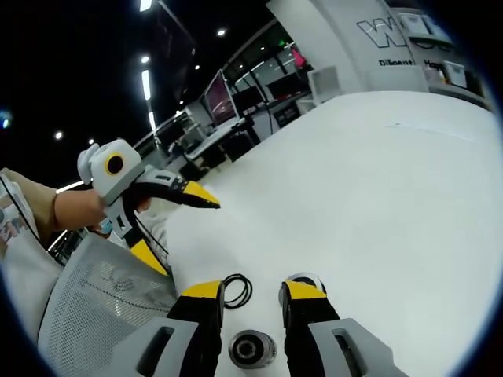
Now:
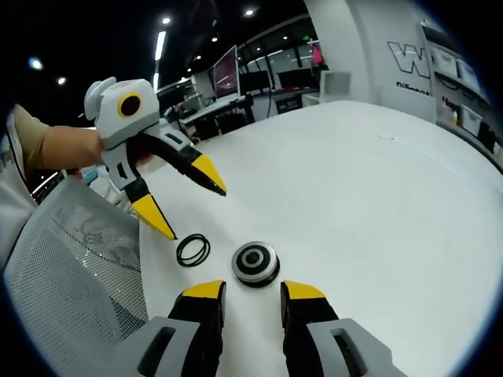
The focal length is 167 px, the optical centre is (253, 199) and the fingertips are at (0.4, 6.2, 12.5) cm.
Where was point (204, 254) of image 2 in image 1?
[247, 293]
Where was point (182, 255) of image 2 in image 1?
[225, 298]
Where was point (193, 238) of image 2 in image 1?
[232, 279]
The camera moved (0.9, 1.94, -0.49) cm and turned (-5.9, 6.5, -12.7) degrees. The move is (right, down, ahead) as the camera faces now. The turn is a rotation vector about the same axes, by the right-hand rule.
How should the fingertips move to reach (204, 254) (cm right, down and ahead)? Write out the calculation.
Match in image 1: (247, 293)
Lens distortion: too large to triangulate
Estimated depth ~ 18.1 cm
Right of the camera ~ -5.7 cm
Down from the camera ~ 6.4 cm
Offset = (right, down, depth) - fingertips = (-5.7, 6.4, 18.1) - (0.4, 6.2, 12.5) = (-6.1, 0.2, 5.6) cm
Between the fingers? no
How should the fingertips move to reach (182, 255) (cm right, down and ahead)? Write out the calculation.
Match in image 1: (225, 298)
Lens distortion: too large to triangulate
Estimated depth ~ 18.6 cm
Right of the camera ~ -8.8 cm
Down from the camera ~ 7.0 cm
Offset = (right, down, depth) - fingertips = (-8.8, 7.0, 18.6) - (0.4, 6.2, 12.5) = (-9.2, 0.8, 6.1) cm
Between the fingers? no
